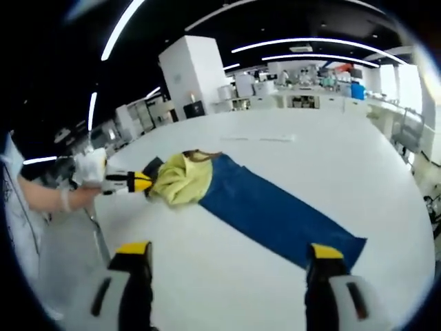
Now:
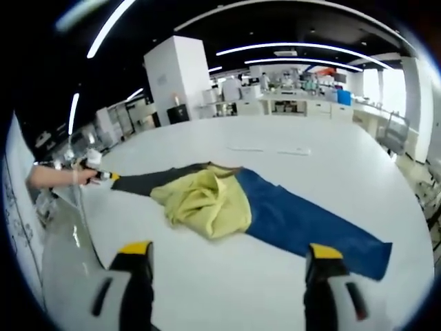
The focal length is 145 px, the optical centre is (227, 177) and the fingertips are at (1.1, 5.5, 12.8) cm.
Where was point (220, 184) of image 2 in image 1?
[188, 164]
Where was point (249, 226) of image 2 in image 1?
[202, 198]
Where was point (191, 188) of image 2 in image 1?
[166, 167]
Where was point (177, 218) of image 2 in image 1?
[155, 191]
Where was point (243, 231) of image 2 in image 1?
[196, 201]
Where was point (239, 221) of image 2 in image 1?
[195, 193]
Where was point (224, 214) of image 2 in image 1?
[187, 188]
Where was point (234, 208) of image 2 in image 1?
[198, 184]
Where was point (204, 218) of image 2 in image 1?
[170, 189]
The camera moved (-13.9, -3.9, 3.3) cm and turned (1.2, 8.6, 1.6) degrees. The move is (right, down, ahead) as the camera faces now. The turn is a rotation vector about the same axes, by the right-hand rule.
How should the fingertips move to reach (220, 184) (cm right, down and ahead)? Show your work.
In image 1: (188, 164)
Lens distortion: small
With the camera's turn undone = (188, 164) rotated by (-1.2, -8.6, -1.6) degrees = (163, 168)
Parallax in x = 163 − 220 = -57 px
Pixels from centre = 163 − 227 = -64 px
Depth = (focal length × move right − pixels from centre × move ahead) / parallax = (145 × (-13.9) − (-64) × 3.3) / (-57) = (-2015.5 − (-211.2)) / (-57) = -1804.3 / (-57) = 31.7 cm
Right of the camera ≈ -1.7 cm
Down from the camera ≈ 1.5 cm
Offset = (right, down, depth) − fingertips = (-1.7, 1.5, 31.7) − (1.1, 5.5, 12.8) = (-2.8, -4.0, 18.9) cm
Between the fingers? no
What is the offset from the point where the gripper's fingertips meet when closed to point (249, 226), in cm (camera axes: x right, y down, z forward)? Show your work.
In image 1: (202, 198)
Lens distortion: small
With the camera's turn undone = (202, 198) rotated by (-1.2, -8.6, -1.6) degrees = (179, 203)
Parallax in x = 179 − 249 = -70 px
Pixels from centre = 179 − 227 = -48 px
Depth = (focal length × move right − pixels from centre × move ahead) / parallax = (145 × (-13.9) − (-48) × 3.3) / (-70) = (-2015.5 − (-158.4)) / (-70) = -1857.1 / (-70) = 26.5 cm
Right of the camera ≈ 4.3 cm
Down from the camera ≈ 9.4 cm
Offset = (right, down, depth) − fingertips = (4.3, 9.4, 26.5) − (1.1, 5.5, 12.8) = (3.2, 3.9, 13.7) cm
Between the fingers? no
